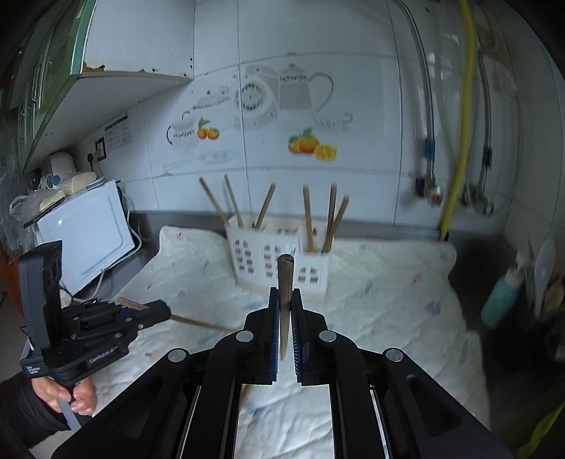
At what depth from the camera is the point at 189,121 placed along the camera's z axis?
0.441m

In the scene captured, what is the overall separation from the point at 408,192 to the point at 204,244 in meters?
0.504

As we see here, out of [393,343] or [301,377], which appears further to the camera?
[393,343]

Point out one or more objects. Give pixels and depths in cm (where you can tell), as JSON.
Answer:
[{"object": "chopstick", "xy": [285, 282]}, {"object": "holder", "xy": [259, 254], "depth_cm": 38.3}]

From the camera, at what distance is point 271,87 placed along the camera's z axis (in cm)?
36.2

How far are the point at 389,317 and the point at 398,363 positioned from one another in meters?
0.338

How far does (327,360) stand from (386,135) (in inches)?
16.34

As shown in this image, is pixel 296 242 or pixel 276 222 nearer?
pixel 296 242

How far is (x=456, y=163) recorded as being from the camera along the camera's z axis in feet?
1.040

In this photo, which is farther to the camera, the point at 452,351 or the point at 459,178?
the point at 459,178

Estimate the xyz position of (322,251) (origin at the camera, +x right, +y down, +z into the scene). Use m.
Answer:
(0.067, 0.019, 0.354)

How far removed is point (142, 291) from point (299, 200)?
42.7 centimetres

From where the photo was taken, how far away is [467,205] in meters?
0.343

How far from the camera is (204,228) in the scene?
54.9 centimetres

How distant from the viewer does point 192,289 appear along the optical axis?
17.35 inches

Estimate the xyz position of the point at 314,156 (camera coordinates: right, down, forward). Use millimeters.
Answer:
(66, -169, 412)

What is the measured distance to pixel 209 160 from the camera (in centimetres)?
47.9

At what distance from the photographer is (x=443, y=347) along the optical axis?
25.1cm
